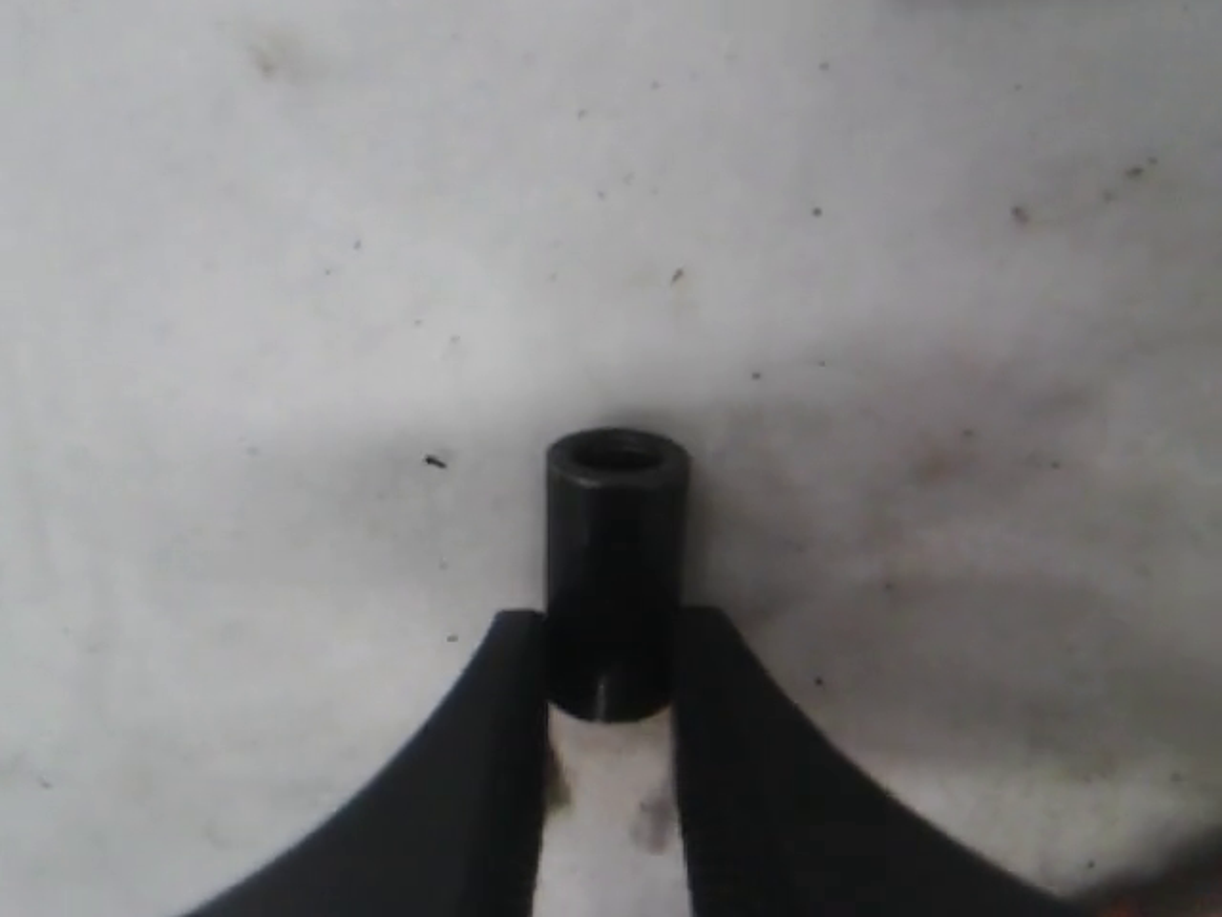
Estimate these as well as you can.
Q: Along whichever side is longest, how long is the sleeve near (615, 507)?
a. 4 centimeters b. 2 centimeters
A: a
